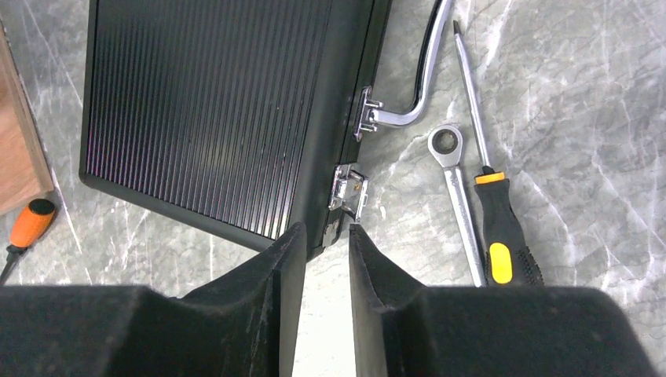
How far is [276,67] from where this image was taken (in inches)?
7.62

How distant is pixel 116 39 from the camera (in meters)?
0.234

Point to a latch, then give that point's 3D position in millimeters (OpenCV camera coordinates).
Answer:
[348, 191], at (6, 3, 216)

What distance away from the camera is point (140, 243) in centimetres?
33.6

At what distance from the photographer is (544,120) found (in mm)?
206

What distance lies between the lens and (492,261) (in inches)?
8.03

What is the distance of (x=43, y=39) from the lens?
13.93 inches

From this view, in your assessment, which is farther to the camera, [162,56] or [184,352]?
[162,56]

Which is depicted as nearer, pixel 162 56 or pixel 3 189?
pixel 162 56

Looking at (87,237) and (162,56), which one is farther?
(87,237)

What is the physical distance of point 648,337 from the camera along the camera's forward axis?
0.652ft

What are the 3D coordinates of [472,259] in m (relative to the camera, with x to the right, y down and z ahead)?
(0.088, 0.048, 0.225)

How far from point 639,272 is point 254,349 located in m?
0.235

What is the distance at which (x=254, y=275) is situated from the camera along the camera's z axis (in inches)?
3.42

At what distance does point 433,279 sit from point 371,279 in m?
0.171

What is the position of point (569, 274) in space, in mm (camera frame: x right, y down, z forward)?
(143, 54, 209)

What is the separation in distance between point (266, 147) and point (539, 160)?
167 mm

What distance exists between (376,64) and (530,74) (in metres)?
0.094
